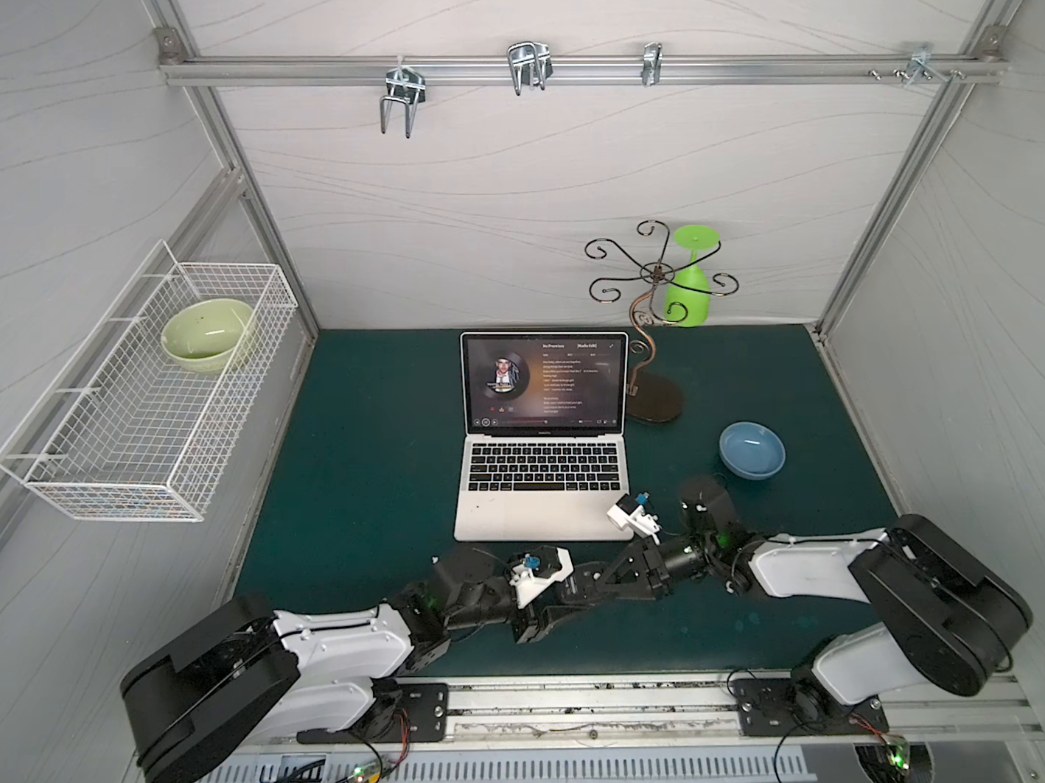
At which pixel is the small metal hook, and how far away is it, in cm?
(651, 71), 79.6 cm
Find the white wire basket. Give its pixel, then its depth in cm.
(146, 416), 69.6 cm
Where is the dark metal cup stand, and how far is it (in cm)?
(653, 398), 107.3 cm
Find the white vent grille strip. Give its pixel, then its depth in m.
(354, 769), 0.702 m
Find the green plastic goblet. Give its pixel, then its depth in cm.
(687, 298), 96.9 cm
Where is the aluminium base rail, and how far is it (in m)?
(557, 711), 0.764 m
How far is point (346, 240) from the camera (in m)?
1.08
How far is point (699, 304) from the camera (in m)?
0.99
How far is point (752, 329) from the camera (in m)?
1.25
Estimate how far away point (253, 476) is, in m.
1.04
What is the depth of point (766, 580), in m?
0.65
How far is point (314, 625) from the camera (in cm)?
51.4
